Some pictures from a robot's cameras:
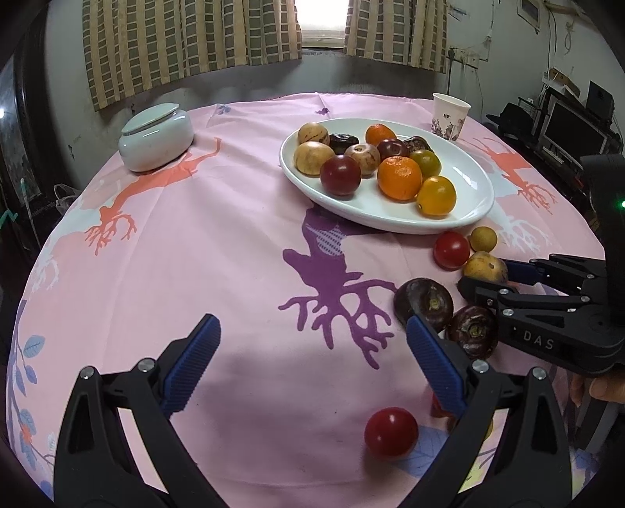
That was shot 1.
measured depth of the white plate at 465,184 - 252 millimeters.
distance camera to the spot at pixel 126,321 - 145 millimeters.
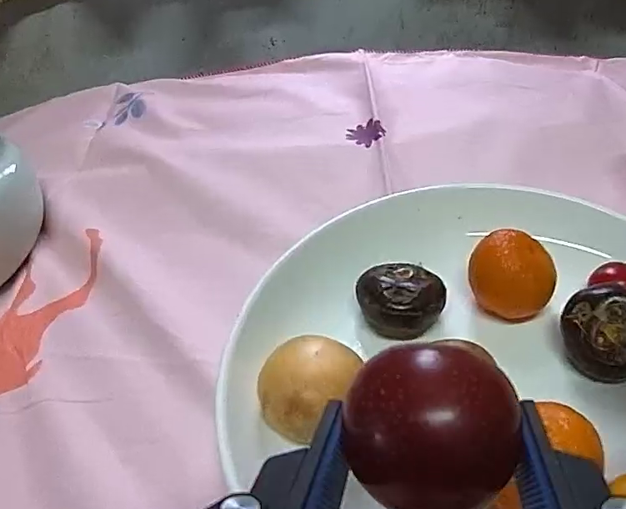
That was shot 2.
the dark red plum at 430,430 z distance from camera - 94 millimeters.
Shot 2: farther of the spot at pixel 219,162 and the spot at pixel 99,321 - The spot at pixel 219,162.
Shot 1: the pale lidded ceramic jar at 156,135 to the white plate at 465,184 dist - 435 millimeters.
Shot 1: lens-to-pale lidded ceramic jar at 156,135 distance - 275 millimeters.
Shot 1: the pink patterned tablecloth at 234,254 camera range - 192 millimeters.
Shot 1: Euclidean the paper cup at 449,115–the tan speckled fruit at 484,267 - 301 millimeters.
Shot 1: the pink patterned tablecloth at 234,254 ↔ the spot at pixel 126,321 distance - 112 millimeters.
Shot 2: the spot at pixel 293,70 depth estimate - 465 millimeters.
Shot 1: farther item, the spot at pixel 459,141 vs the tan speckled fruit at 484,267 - The spot at pixel 459,141.
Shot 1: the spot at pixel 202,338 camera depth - 90 millimeters.
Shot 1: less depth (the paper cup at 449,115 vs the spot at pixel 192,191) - The spot at pixel 192,191.
